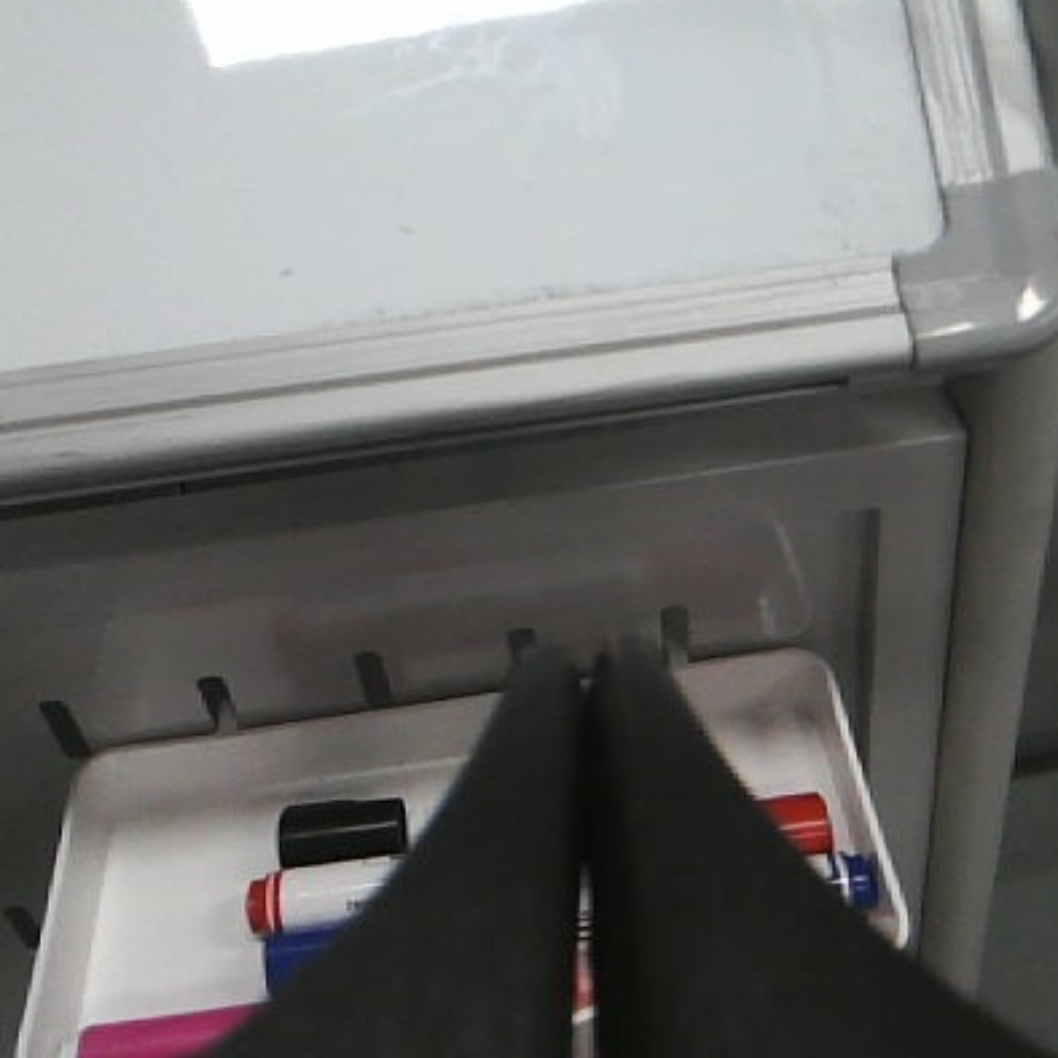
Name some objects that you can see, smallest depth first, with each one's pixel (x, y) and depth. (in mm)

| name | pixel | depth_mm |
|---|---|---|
| red marker | [315, 895] | 326 |
| black cylindrical object | [326, 831] | 340 |
| white plastic tray | [159, 849] | 340 |

